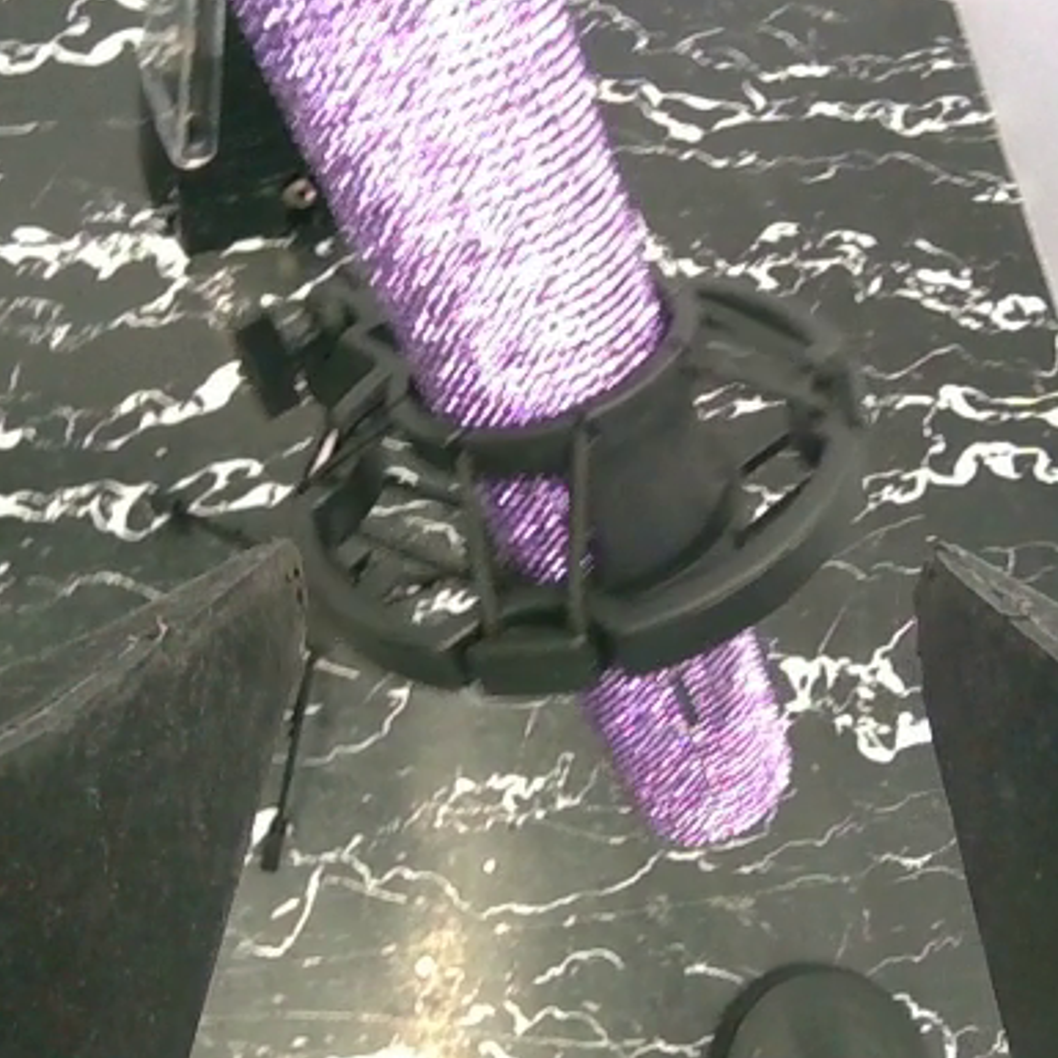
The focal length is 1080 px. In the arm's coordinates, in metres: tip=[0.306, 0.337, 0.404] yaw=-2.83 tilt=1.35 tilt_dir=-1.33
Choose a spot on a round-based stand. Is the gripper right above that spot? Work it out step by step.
Round-based stand: at (812, 1020)
Going straight down, the gripper lands at: (581, 599)
Gap right in the picture ≈ 0.199 m
Gap up in the picture ≈ -0.068 m
Picture right, in the arm's axes = (cos(yaw), sin(yaw)) = (cos(-2.83), sin(-2.83)) = (-0.952, -0.307)
Picture up, in the arm's axes = (-sin(yaw), cos(yaw)) = (0.307, -0.952)
Move = gap right × picture right + gap up × picture up = 0.199 × (-0.952, -0.307) + (-0.068) × (0.307, -0.952) = (-0.210, 0.004) m
New position = tip + move = (0.306, 0.337) + (-0.210, 0.004) = (0.096, 0.341) m
Distance to move = √((-0.210)² + 0.004²) = 0.210 m
Lined up (within 0.02 m)? 0.210 ≥ 0.02, so no
